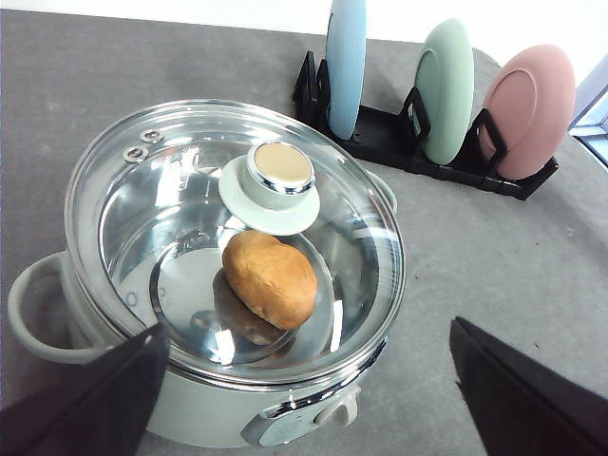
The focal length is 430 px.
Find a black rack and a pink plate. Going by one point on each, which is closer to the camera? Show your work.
Black rack: pixel (387, 138), depth ~ 70.0 cm
Pink plate: pixel (530, 95), depth ~ 61.7 cm
Compare the depths: 61.7 < 70.0
Closer to the camera: pink plate
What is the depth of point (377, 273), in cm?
35.4
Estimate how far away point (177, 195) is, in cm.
37.2
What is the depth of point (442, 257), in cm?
57.6
